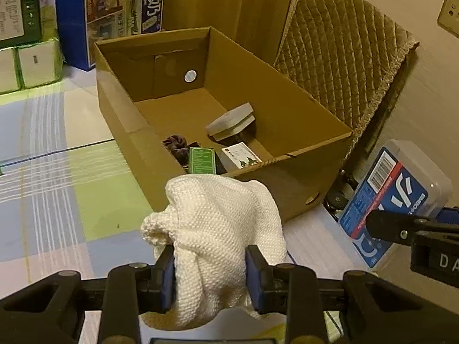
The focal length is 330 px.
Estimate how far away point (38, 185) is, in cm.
40.8
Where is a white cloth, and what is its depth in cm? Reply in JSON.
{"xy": [213, 217], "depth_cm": 13.8}
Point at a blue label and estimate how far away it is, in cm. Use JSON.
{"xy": [389, 188], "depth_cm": 19.6}
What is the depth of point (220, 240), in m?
0.135
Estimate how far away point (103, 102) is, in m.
0.492
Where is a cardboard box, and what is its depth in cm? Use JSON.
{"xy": [162, 84], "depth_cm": 57.3}
